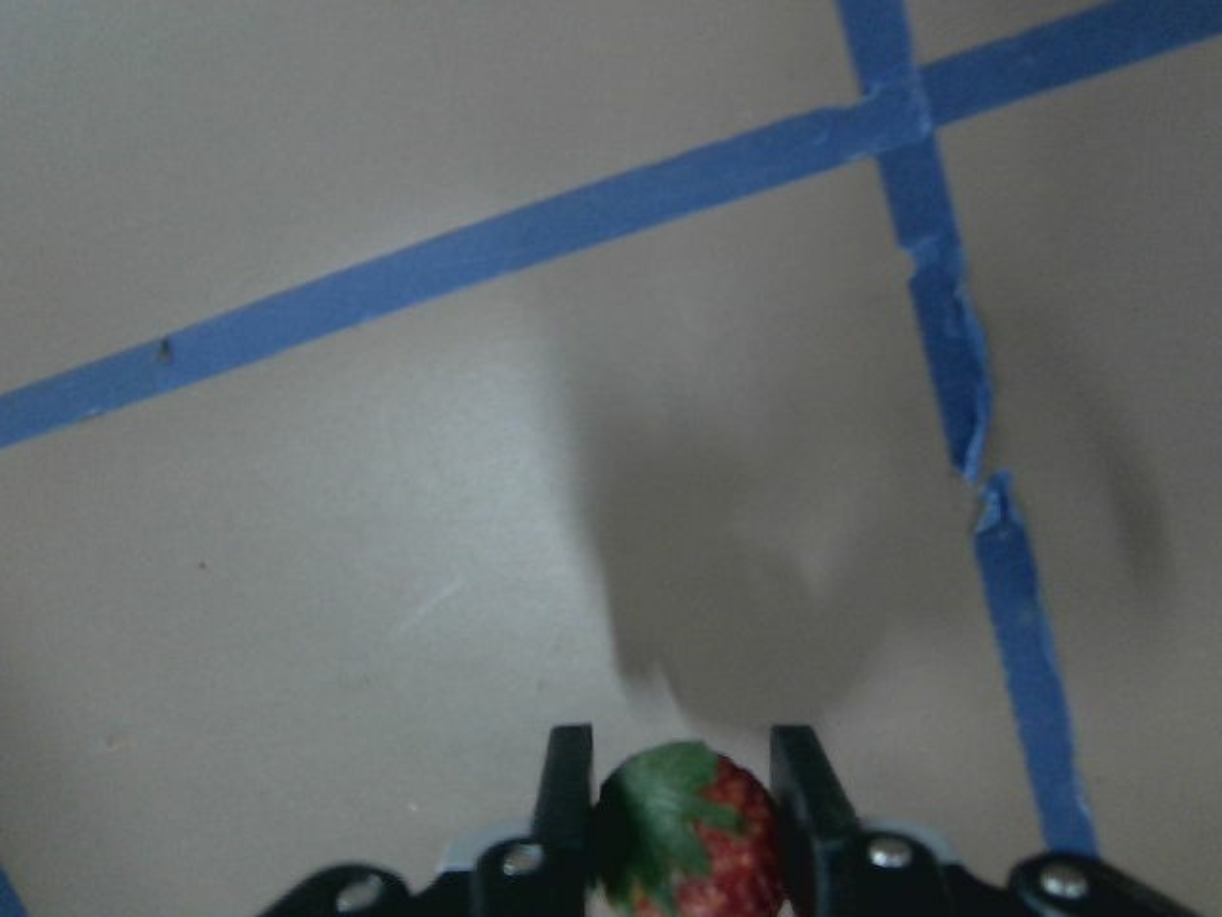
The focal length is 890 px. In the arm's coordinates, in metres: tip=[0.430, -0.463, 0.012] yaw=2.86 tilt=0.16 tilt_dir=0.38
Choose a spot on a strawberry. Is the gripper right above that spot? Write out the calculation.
Strawberry: at (684, 820)
Where the gripper would land: (685, 739)
Gap right in the image ≈ 0.003 m
Gap up in the image ≈ 0.014 m, after correcting for the viewing angle (in raw pixels, the point is below the landing spot)
Image right, in the arm's axes = (cos(yaw), sin(yaw)) = (cos(2.86), sin(2.86)) = (-0.961, 0.278)
Image up, in the arm's axes = (-sin(yaw), cos(yaw)) = (-0.278, -0.961)
Move = gap right * image right + gap up * image up = 0.003 * (-0.961, 0.278) + 0.014 * (-0.278, -0.961) = (-0.007, -0.013) m
New position = tip + move = (0.430, -0.463) + (-0.007, -0.013) = (0.423, -0.476) m
Length of the move = sqrt((-0.007)^2 + (-0.013)^2) = 0.015 m
Lined up (within 0.02 m)? 0.015 < 0.02, so yes
